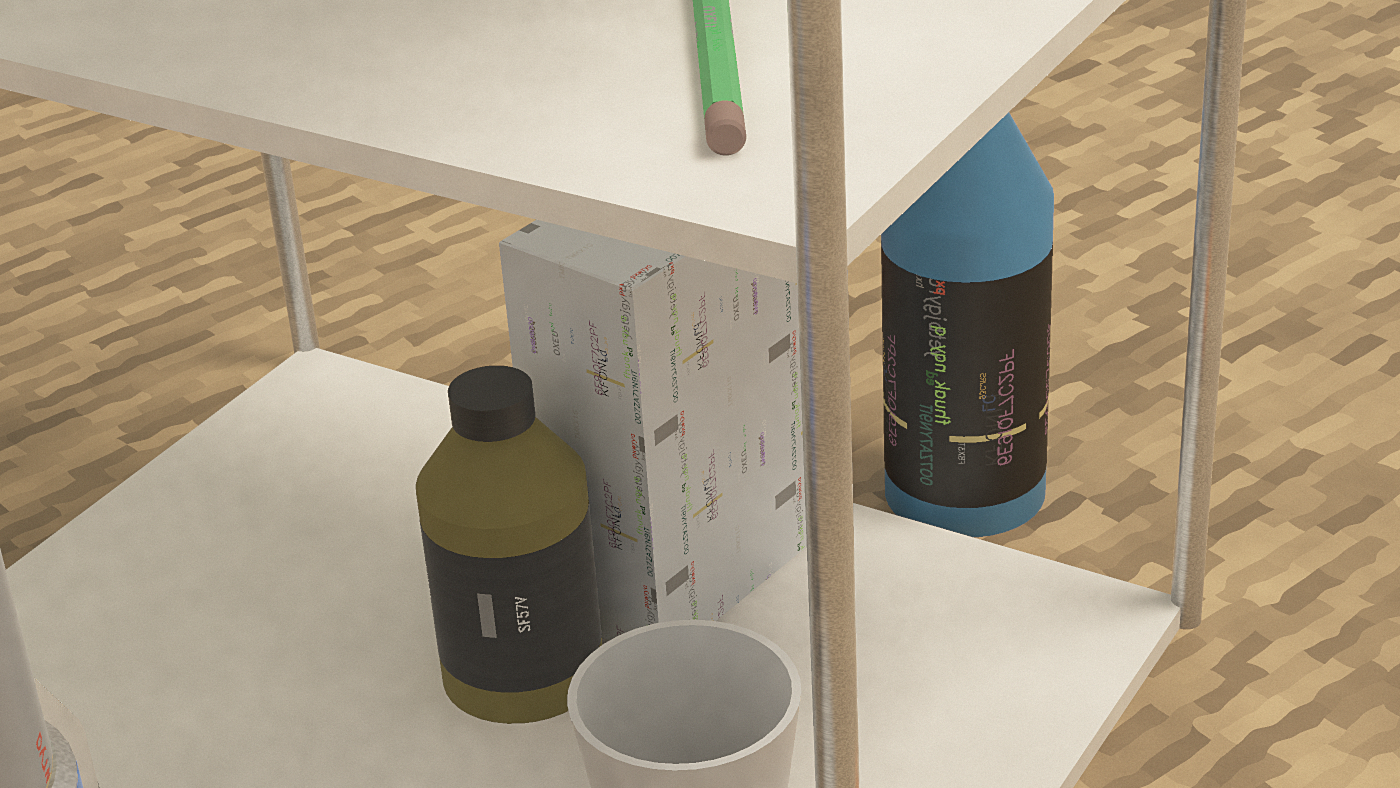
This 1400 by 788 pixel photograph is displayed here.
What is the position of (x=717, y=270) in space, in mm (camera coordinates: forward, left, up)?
(865, -6, 44)

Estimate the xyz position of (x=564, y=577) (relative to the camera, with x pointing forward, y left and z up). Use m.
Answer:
(0.868, 0.049, -0.066)

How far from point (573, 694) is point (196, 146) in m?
0.657

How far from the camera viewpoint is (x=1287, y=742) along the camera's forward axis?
87.7 cm

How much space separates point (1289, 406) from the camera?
106.3 cm

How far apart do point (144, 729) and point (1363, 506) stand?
1.635 feet

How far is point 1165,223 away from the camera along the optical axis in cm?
120.9

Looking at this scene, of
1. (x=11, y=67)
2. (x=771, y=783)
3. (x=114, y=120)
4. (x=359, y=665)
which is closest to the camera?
(x=11, y=67)

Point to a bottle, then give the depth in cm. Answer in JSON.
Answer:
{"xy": [970, 342], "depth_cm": 94.3}

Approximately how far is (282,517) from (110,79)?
0.361 meters

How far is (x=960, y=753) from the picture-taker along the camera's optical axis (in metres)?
0.866

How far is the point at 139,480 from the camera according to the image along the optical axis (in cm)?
104.4

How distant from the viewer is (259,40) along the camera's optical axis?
27.55 inches

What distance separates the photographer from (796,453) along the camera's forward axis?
947 mm

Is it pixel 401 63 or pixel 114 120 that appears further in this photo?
pixel 114 120

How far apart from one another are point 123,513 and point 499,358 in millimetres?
198

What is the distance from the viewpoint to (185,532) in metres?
1.009

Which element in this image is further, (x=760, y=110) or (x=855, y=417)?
(x=855, y=417)
